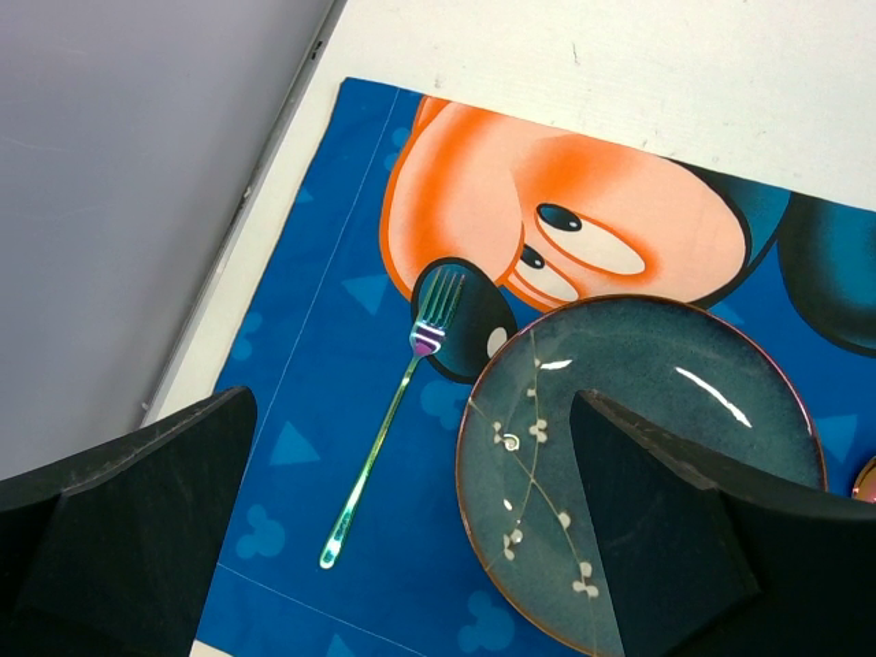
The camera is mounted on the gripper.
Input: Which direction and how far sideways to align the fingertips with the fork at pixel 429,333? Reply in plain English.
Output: Approximately 2 mm right.
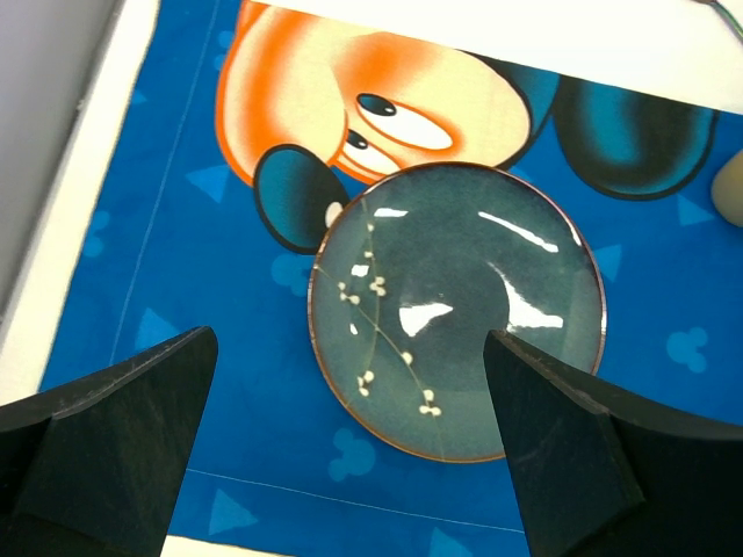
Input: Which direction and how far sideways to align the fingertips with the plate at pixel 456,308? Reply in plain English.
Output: Approximately 72 mm right.
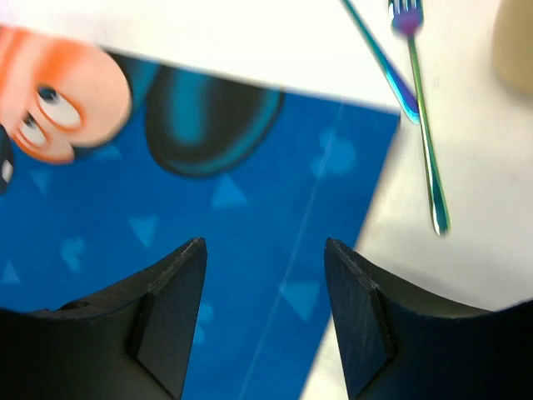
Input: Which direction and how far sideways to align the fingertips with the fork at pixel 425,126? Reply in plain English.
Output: Approximately 120 mm right.
